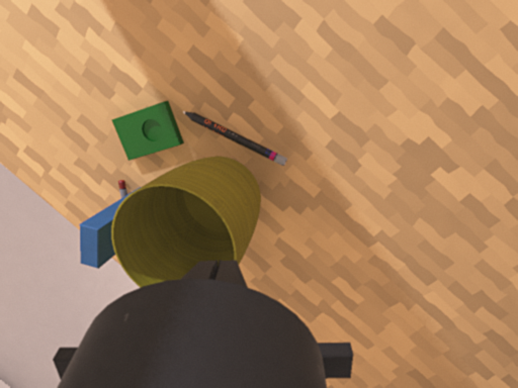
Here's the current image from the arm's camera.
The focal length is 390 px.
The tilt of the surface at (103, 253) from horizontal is 89°.
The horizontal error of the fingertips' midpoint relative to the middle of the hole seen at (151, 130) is 13.3 cm.
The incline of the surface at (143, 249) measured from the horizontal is 89°.
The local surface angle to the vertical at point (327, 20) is 90°.
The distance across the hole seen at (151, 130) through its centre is 2.1 cm.
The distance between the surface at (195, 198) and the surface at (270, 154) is 9.4 cm.
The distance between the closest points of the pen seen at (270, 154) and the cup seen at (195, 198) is 1.6 cm.
